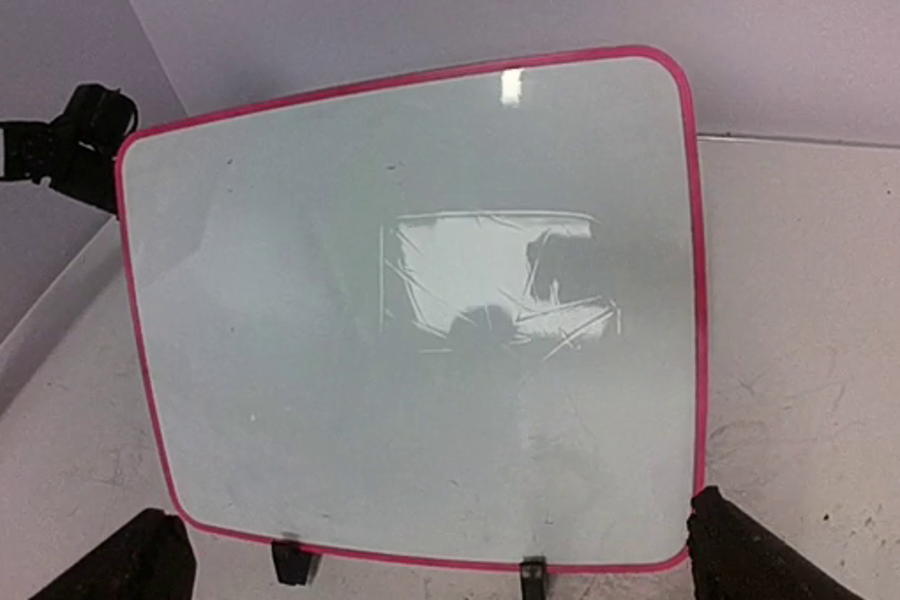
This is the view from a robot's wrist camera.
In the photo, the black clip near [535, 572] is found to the right of the gripper.
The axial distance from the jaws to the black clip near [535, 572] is 12.9 cm.
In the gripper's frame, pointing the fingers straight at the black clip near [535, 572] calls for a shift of 5.5 cm right and 21.2 cm down.
